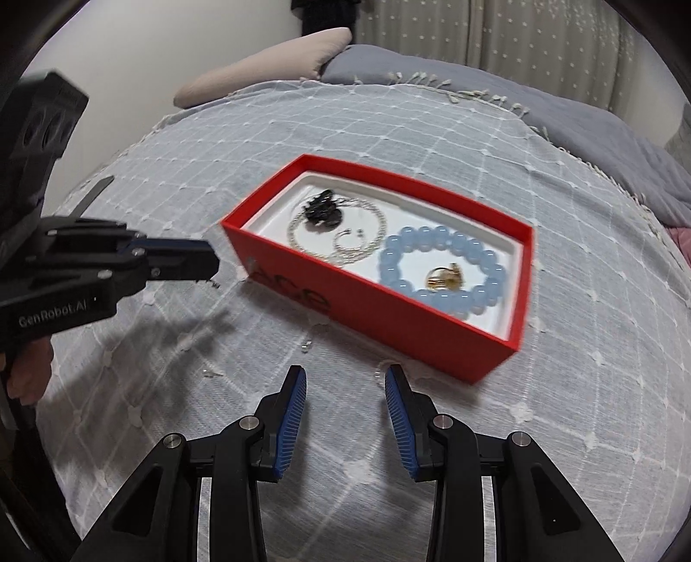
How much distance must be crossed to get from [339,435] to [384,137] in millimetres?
372

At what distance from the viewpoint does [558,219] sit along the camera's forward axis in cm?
23.1

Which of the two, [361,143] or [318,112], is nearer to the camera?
[361,143]

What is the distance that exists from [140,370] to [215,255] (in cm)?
11.1

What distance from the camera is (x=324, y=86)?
0.540 metres

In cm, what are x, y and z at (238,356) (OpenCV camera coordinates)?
(-6.9, 3.3, 15.8)

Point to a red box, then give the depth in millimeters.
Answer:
(389, 320), 133 millimeters

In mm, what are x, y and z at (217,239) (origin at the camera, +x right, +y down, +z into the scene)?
(-118, -59, 218)

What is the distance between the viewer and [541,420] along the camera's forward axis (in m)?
0.123

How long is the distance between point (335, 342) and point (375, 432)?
0.060m

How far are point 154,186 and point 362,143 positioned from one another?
12.84 inches

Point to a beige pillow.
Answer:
(268,65)

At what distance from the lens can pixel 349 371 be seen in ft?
0.499

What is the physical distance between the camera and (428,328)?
0.119 m

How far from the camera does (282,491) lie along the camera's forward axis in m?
0.113

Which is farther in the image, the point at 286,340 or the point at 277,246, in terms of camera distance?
the point at 286,340

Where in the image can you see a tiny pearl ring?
[380, 370]

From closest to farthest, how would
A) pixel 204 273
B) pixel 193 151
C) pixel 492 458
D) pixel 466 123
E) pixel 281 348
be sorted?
pixel 492 458 → pixel 204 273 → pixel 281 348 → pixel 193 151 → pixel 466 123

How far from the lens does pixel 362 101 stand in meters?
0.463

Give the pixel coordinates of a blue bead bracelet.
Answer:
[441,264]

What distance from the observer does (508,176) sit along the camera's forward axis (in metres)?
0.278
